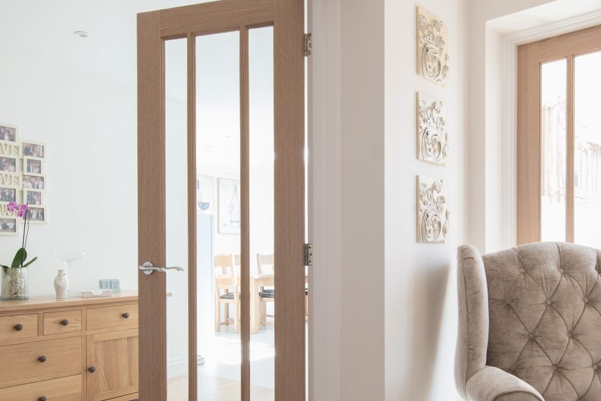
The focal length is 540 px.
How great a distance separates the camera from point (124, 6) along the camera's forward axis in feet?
10.5

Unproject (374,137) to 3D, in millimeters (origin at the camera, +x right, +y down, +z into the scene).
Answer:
(263, -212, 1897)

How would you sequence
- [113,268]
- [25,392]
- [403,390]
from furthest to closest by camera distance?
1. [113,268]
2. [25,392]
3. [403,390]

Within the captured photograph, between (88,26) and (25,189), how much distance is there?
1267 millimetres

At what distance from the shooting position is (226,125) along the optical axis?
215cm

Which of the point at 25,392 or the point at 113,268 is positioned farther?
the point at 113,268

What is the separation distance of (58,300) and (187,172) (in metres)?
1.87

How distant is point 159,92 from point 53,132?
2.25 metres

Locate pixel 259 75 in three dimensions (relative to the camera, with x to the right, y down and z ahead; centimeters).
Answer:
(-15, -47, 212)

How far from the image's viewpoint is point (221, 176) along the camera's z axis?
7.02 ft

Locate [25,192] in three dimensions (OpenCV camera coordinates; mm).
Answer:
(-1947, -35, 3931)

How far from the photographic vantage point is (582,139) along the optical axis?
91.5 inches

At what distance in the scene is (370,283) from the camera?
187 cm

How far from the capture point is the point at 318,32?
2.07 m

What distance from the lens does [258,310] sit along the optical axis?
2064 millimetres

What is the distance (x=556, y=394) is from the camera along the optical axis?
6.03ft

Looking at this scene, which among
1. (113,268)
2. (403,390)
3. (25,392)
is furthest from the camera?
(113,268)

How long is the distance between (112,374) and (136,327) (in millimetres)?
354

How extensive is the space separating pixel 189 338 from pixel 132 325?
6.20ft

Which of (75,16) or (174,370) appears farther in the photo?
(75,16)

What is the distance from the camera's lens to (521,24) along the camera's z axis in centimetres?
245

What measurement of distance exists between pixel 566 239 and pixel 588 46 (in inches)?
33.2
